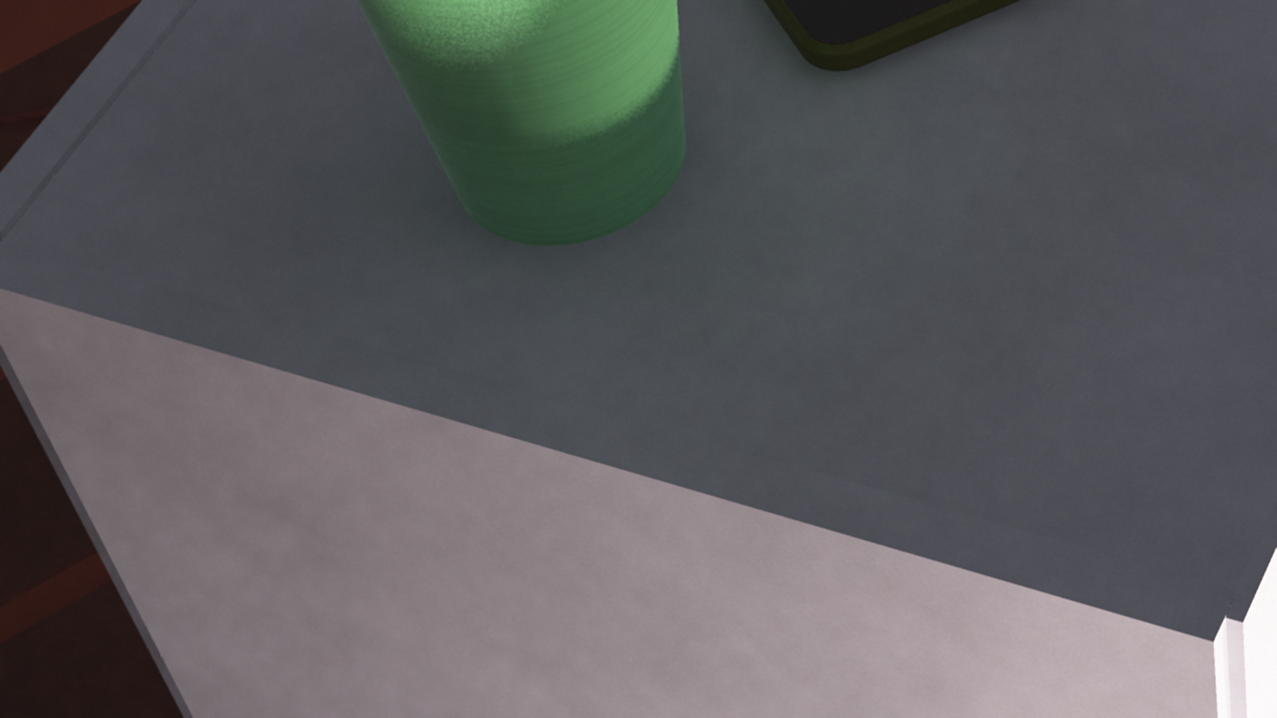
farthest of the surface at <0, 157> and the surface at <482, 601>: the surface at <0, 157>
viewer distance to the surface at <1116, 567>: 57 cm
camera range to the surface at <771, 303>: 63 cm
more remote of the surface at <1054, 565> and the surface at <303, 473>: the surface at <303, 473>
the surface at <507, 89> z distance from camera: 61 cm
